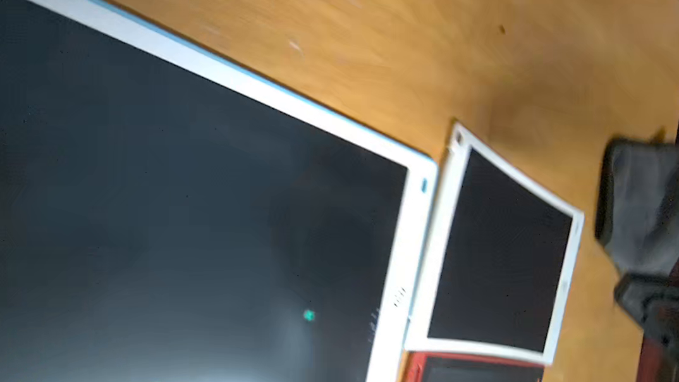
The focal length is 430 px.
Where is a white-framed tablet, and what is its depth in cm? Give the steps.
Location: (502, 241)
Opposite edges: (478, 353), (518, 170)
Span in pixels = √((518 − 478)² + (353 − 170)²) = 187 px
Actual span ≈ 15.6 cm
Depth = focal length × actual span ÷ span in pixels = 430 × 15.6 ÷ 187 = 35.9 cm
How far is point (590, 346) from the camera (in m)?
0.534
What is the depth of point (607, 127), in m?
0.499
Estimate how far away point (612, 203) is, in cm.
48.5
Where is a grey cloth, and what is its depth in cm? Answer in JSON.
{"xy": [646, 196], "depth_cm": 52.4}
